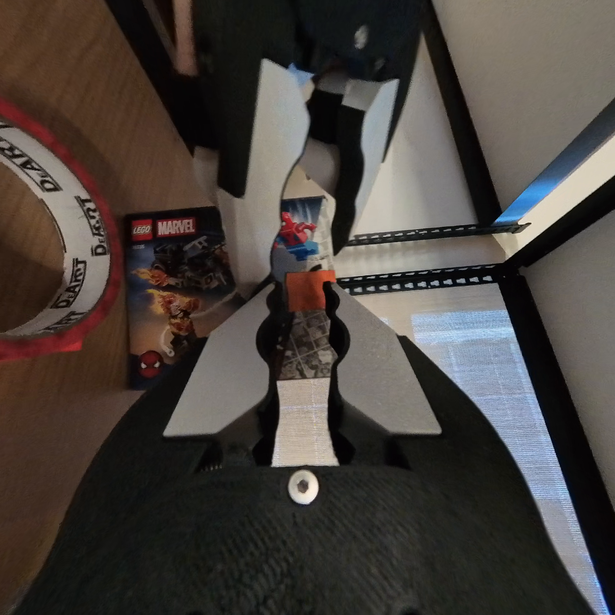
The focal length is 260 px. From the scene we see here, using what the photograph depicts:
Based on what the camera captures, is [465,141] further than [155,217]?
Yes

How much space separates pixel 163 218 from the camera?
18.0 cm

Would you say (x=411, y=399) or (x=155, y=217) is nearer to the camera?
(x=411, y=399)

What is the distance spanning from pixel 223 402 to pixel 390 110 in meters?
0.153

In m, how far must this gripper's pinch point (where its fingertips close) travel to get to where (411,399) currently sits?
0.096

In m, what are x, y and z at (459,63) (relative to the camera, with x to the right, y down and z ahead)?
(0.446, -0.715, 0.756)

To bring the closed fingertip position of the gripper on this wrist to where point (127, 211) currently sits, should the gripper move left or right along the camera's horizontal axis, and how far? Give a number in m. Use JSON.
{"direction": "left", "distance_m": 0.129}

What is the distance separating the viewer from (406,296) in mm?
611

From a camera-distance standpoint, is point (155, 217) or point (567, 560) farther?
point (567, 560)

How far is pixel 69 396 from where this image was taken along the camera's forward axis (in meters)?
0.135

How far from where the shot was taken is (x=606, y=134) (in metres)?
0.390

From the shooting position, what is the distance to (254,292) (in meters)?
0.143

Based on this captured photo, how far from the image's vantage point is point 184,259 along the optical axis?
17.7cm

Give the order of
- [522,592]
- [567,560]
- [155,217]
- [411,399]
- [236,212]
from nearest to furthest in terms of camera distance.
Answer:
[522,592], [411,399], [236,212], [155,217], [567,560]

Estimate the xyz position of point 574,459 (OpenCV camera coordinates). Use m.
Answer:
(0.483, 0.275, 0.466)

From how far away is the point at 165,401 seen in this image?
71 mm

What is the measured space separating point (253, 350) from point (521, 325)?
670 millimetres

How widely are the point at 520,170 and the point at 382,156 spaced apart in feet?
2.013

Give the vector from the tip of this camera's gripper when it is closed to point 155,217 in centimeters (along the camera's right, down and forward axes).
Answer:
(-10.5, -4.9, 2.7)

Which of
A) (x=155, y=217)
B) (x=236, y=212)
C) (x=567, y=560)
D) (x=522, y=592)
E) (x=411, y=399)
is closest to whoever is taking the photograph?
(x=522, y=592)

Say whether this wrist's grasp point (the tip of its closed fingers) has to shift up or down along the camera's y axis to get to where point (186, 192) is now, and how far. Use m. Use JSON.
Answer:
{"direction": "up", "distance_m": 0.110}

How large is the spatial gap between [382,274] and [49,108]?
561mm

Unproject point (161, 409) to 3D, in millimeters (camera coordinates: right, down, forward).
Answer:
(-39, 27, 69)

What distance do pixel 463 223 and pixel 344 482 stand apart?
76.1 centimetres

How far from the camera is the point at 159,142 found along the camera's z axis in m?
0.235

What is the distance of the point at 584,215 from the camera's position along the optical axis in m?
0.422

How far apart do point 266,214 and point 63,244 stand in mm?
118
